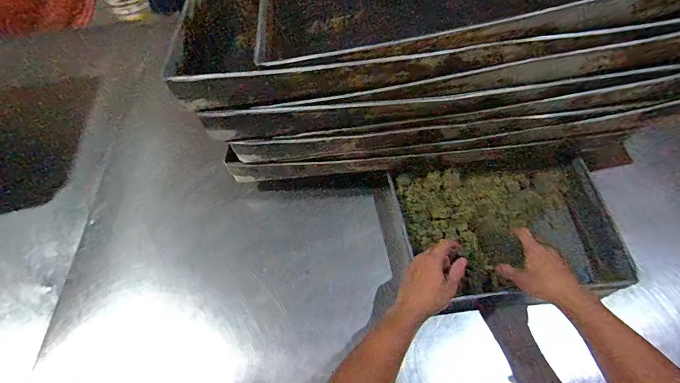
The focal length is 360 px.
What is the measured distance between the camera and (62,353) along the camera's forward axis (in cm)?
65.0

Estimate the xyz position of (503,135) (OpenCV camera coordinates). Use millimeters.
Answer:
(320, -109, 694)

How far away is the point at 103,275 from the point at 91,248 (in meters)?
0.085

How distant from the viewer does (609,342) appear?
465mm

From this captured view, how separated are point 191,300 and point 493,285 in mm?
555

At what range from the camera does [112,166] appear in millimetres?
876

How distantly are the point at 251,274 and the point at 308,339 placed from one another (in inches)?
6.71

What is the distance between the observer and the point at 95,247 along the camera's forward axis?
30.34 inches

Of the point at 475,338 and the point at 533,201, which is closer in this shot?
the point at 475,338

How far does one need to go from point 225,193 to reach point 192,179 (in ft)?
0.328

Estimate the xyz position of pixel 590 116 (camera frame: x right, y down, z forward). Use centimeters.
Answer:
(44.6, -13.4, 63.3)

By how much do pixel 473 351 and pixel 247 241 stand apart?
47.9 cm

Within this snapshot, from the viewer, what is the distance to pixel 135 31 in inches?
60.15

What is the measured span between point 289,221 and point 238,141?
0.723 feet

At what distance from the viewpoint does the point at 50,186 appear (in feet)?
2.808

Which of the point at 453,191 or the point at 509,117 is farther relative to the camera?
the point at 453,191

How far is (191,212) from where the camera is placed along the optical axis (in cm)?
80.4

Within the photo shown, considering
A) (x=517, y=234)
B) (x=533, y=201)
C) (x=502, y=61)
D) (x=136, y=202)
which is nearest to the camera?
(x=502, y=61)

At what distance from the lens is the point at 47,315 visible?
2.276ft

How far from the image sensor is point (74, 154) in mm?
899

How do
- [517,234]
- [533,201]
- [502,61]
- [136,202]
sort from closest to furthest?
1. [502,61]
2. [517,234]
3. [533,201]
4. [136,202]

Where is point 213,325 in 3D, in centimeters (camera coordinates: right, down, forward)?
(-23.2, 24.5, 65.1)

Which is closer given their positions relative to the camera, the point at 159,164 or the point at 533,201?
the point at 533,201
